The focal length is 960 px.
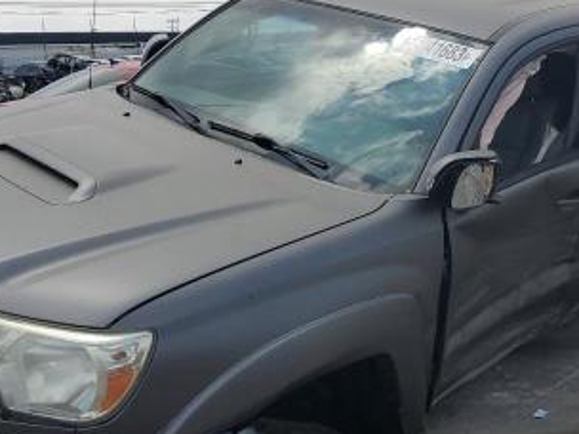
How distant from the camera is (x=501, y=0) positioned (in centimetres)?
374

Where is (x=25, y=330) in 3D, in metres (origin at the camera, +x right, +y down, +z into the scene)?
(-0.60, 0.26, 2.23)

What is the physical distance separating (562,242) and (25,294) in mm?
2122

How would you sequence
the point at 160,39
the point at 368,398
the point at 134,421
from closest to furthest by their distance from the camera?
the point at 134,421
the point at 368,398
the point at 160,39

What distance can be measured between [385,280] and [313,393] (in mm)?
424

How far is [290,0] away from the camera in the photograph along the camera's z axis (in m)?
4.03

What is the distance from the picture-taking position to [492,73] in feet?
10.6

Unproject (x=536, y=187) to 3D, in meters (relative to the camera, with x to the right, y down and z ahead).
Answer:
(0.88, -0.11, 3.41)

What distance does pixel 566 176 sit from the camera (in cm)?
356

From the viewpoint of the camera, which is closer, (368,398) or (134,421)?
(134,421)

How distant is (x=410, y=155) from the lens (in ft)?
9.95

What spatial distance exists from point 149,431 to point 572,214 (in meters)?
2.00

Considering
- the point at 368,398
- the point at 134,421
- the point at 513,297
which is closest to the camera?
the point at 134,421

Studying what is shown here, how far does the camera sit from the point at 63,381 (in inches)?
87.6

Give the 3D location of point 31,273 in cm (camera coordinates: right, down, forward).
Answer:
(-62, 13, 233)

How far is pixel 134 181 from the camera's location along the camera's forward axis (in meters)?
2.82

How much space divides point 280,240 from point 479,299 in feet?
3.09

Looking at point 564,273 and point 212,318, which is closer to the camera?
point 212,318

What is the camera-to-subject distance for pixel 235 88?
11.7 ft

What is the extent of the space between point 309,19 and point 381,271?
1456mm

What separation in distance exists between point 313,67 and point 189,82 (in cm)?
55

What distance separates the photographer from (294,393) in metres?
2.62
